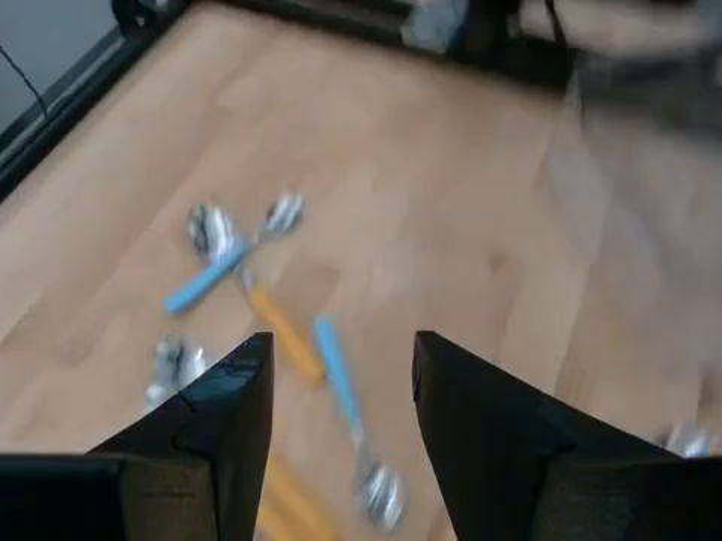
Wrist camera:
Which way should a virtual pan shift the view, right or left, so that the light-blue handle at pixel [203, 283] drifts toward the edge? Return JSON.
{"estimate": "right"}

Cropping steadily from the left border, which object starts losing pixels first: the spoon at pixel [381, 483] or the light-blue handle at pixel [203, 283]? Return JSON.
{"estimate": "the light-blue handle"}

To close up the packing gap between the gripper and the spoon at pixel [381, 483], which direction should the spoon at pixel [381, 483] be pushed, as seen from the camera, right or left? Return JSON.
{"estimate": "left"}

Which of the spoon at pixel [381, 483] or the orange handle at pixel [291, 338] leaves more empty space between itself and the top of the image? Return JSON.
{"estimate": "the spoon"}

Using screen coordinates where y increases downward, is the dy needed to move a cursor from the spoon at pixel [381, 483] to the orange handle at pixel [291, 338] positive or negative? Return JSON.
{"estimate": "negative"}

